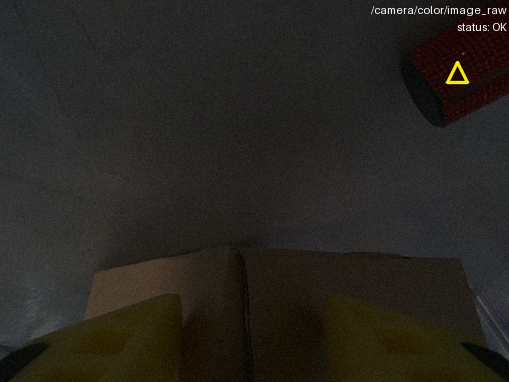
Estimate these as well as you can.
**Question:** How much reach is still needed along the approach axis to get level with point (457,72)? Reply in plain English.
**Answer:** For the fingertips to be even with point (457,72), the arm must advance 6.7 cm.

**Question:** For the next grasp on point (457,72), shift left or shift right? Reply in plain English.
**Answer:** In this image, point (457,72) sits on the gripper's right.

